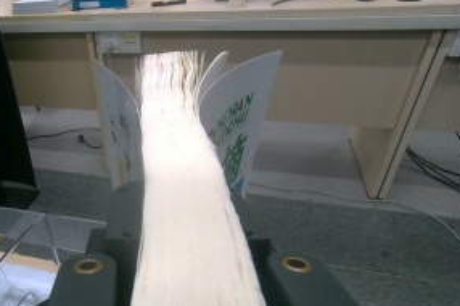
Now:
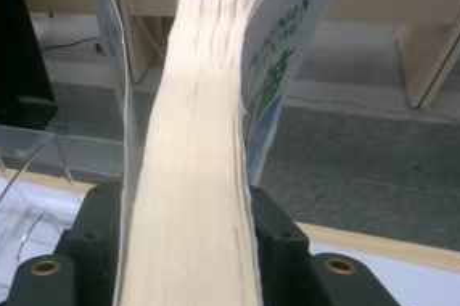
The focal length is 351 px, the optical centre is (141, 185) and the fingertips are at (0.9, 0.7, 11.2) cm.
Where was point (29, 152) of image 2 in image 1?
[19, 231]
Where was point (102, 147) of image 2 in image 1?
[88, 227]
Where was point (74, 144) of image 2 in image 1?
[62, 224]
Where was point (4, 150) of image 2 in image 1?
out of view
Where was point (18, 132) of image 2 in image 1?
[8, 213]
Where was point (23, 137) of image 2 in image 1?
[12, 218]
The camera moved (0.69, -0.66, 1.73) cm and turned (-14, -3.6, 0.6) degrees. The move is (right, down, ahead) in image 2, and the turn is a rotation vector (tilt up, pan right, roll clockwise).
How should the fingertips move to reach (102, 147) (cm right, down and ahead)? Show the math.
In image 1: (88, 227)
Lens distortion: small
Without the rotation = (88, 227) rotated by (14, 3.6, -0.6) degrees = (110, 141)
Disparity in x = 110 − 102 = 8 px, too small to triangulate
Estimated depth ≈ 28.6 cm
Right of the camera = (x − centre x) × depth ÷ focal length = (102 − 141) × 28.6 ÷ 351 = -3.2 cm
Down from the camera = (y − centre y) × depth ÷ focal length = (147 − 185) × 28.6 ÷ 351 = -3.1 cm
Offset = (right, down, depth) − fingertips = (-3.2, -3.1, 28.6) − (0.9, 0.7, 11.2) = (-4.1, -3.8, 17.4) cm
If I closed now, would that point be between the fingertips? no
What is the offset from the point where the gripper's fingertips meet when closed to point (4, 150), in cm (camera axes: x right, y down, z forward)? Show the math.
In image 1: out of view, so can't triangulate
Estimated depth ≈ 32.3 cm
Right of the camera = (x − centre x) × depth ÷ focal length = (4 − 141) × 32.3 ÷ 351 = -12.6 cm
Down from the camera = (y − centre y) × depth ÷ focal length = (150 − 185) × 32.3 ÷ 351 = -3.2 cm
Offset = (right, down, depth) − fingertips = (-12.6, -3.2, 32.3) − (0.9, 0.7, 11.2) = (-13.5, -3.9, 21.1) cm
If I closed now, would that point be between the fingertips? no
